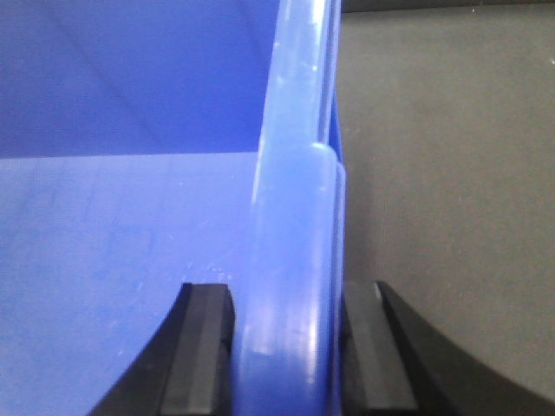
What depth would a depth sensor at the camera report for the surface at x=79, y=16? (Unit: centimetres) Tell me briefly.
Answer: Estimated at 22.5 centimetres.
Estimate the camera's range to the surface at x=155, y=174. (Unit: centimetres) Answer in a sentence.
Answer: It's about 33.0 centimetres away.
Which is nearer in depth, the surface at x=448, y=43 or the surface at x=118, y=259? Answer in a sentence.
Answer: The closer one is the surface at x=118, y=259.
